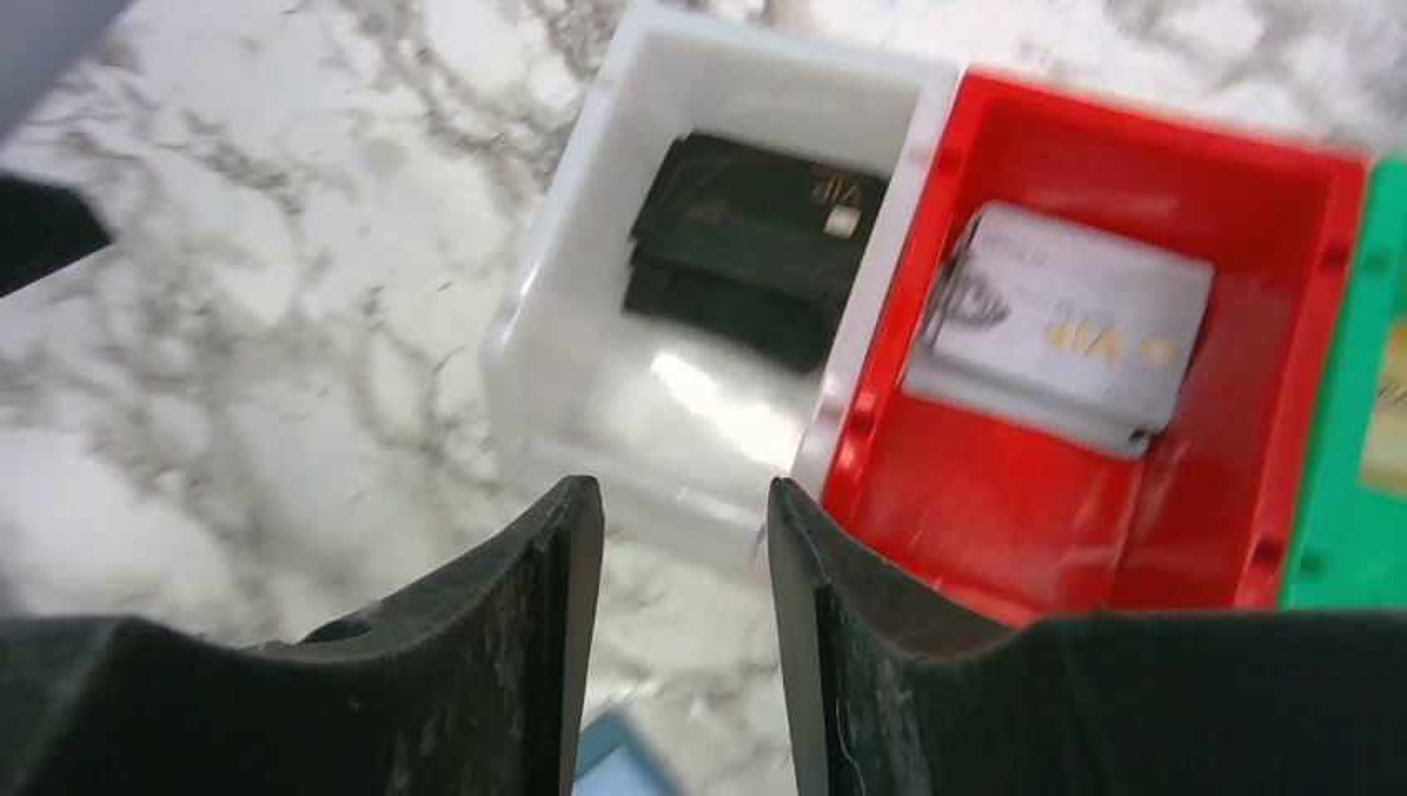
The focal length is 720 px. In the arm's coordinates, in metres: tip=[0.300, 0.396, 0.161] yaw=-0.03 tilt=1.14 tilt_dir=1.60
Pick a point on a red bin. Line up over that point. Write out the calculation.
Red bin: pixel (1037, 526)
Where the gripper would land: (731, 534)
Error right in the image ≈ 0.112 m
Error up in the image ≈ 0.004 m
Image right, in the arm's axes = (cos(yaw), sin(yaw)) = (cos(-0.03), sin(-0.03)) = (1.000, -0.030)
Image up, in the arm's axes = (-sin(yaw), cos(yaw)) = (0.030, 1.000)
Move = error right * image right + error up * image up = 0.112 * (1.000, -0.030) + 0.004 * (0.030, 1.000) = (0.112, 0.001) m
New position = tip + move = (0.300, 0.396) + (0.112, 0.001) = (0.412, 0.397) m
Distance to move = sqrt(0.112^2 + 0.001^2) = 0.112 m
Lined up before the move (within 0.02 m)? 0.112 >= 0.02, so no
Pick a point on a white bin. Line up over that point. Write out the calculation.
White bin: pixel (632, 402)
Where the gripper would land: (731, 534)
Error right in the image ≈ -0.045 m
Error up in the image ≈ 0.060 m
Image right, in the arm's axes = (cos(yaw), sin(yaw)) = (cos(-0.03), sin(-0.03)) = (1.000, -0.030)
Image up, in the arm's axes = (-sin(yaw), cos(yaw)) = (0.030, 1.000)
Move = error right * image right + error up * image up = -0.045 * (1.000, -0.030) + 0.060 * (0.030, 1.000) = (-0.043, 0.061) m
New position = tip + move = (0.300, 0.396) + (-0.043, 0.061) = (0.257, 0.457) m
Distance to move = sqrt((-0.043)^2 + 0.061^2) = 0.075 m
Lined up before the move (within 0.02 m)? 0.075 >= 0.02, so no
